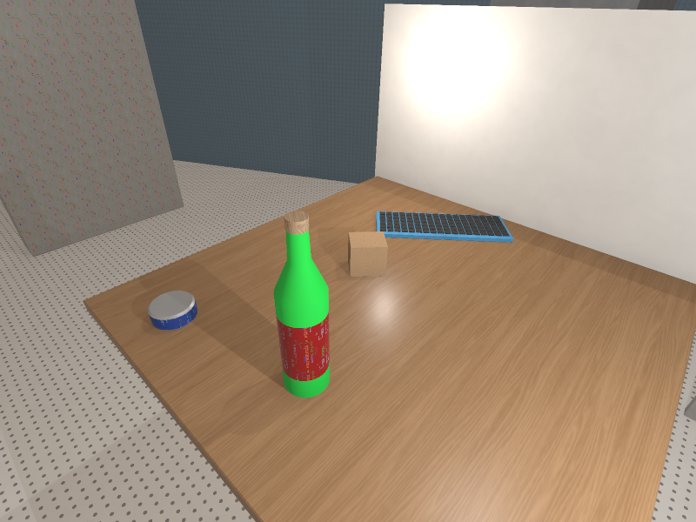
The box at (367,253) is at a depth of 84.8 cm.
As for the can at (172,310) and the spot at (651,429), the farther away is the can at (172,310).
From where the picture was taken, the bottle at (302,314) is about 51.4 cm away.
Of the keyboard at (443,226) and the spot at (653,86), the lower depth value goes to the spot at (653,86).
